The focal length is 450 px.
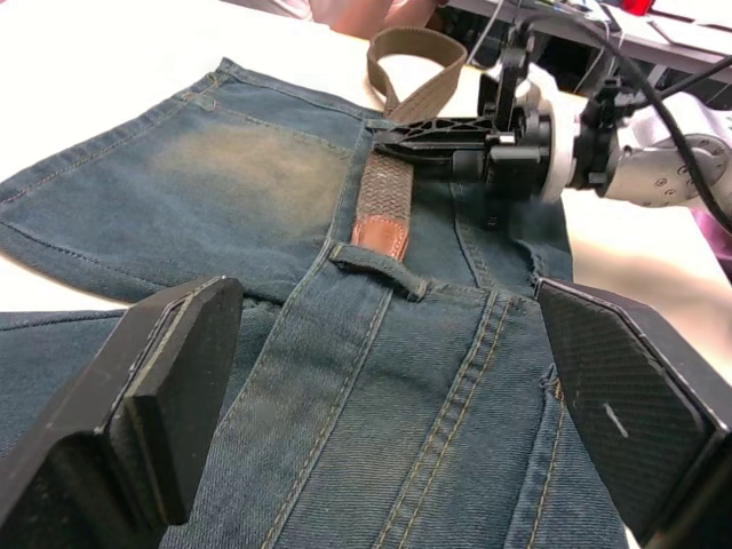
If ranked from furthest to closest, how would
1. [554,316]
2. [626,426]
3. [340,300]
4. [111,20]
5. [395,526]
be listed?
1. [111,20]
2. [340,300]
3. [395,526]
4. [554,316]
5. [626,426]

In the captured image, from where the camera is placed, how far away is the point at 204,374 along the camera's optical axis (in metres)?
0.075

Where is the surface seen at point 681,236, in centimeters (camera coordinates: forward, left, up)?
(38.7, -27.6, 3.2)

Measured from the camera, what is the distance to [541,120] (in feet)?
0.923

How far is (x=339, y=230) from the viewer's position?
0.296 metres

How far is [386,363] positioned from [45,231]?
0.214 meters

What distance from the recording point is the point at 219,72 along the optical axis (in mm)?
448

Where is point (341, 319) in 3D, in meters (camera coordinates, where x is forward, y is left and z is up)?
(0.239, 0.013, -0.025)

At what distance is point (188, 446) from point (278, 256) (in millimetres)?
211

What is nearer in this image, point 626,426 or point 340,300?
point 626,426

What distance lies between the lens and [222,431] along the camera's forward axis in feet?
0.642

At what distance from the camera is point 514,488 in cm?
19.2

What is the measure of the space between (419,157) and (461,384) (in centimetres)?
16.6

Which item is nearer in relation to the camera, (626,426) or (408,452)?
(626,426)

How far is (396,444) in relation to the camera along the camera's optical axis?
199 millimetres

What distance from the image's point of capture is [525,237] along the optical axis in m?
0.327

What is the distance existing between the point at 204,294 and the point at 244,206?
0.242 meters

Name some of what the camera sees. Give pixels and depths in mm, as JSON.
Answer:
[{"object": "braided belt", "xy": [386, 189], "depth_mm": 309}]
